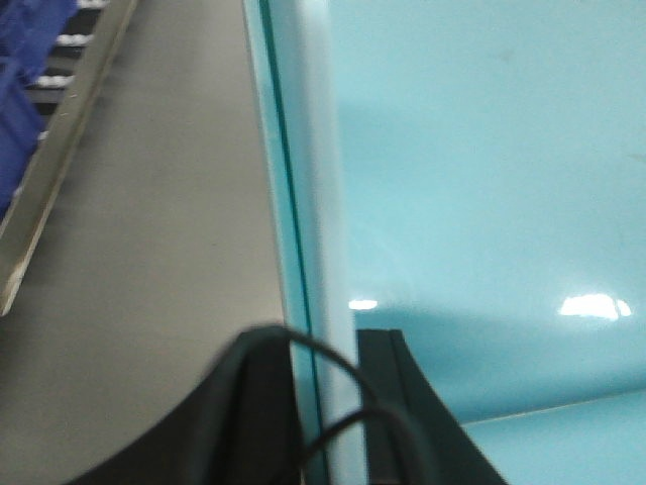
Input: is the pale blue bin at pixel (485,202) closer than 10 centimeters to the camera
Output: No.
Input: The pale blue bin at pixel (485,202) from the spot at (415,464), distance (centimetres)? Round it.
Output: 13
Input: depth of the spot at (321,49)
Report lengths in centimetres. Round it.
Output: 7
Input: Which is nearer in depth, the spot at (301,63) or the spot at (367,97)?
Output: spot at (301,63)
Input: Pick the farther one: the spot at (415,464) or the spot at (628,231).
Output: spot at (628,231)
